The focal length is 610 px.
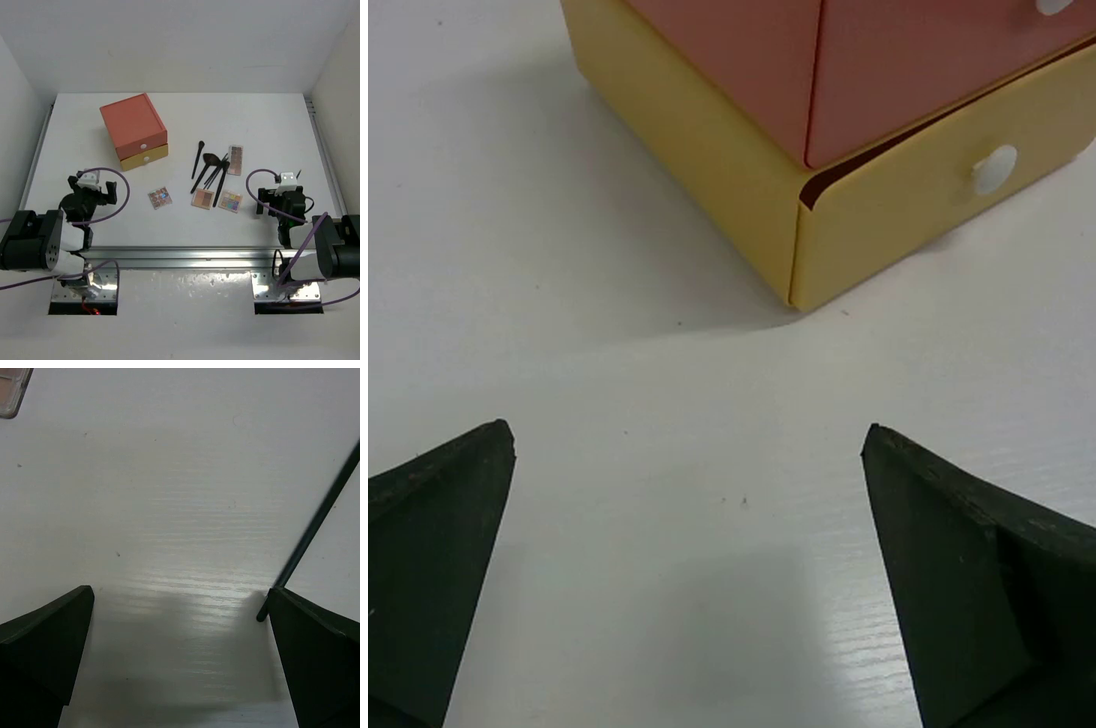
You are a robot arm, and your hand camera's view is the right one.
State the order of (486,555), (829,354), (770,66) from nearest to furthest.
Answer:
(486,555), (770,66), (829,354)

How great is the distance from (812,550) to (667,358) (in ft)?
0.311

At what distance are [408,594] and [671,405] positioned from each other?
5.68 inches

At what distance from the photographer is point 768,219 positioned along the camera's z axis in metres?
0.229

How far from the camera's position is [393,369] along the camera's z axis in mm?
249

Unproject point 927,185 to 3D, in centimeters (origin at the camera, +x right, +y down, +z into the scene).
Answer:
(7.6, -6.9, 23.8)

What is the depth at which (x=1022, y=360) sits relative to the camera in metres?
0.248

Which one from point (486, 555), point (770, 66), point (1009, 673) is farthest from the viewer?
point (770, 66)

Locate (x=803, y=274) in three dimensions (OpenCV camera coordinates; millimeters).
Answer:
(27, -34, 234)

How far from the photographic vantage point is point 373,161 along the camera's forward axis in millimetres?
317

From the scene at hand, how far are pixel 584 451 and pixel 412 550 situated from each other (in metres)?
0.128

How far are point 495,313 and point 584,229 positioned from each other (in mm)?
59

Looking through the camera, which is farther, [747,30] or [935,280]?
[935,280]

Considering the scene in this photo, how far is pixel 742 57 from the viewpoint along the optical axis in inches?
7.65

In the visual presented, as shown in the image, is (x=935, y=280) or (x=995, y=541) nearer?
(x=995, y=541)

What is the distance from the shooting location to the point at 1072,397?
0.239 metres

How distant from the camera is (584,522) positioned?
0.706 feet

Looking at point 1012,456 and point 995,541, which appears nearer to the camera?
point 995,541

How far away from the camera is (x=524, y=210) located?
29.7 cm

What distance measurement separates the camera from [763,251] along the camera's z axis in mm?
247

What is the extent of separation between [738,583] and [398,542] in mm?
128

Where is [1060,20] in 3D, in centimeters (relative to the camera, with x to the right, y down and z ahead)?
(11.7, -12.2, 21.9)

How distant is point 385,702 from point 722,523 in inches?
5.18
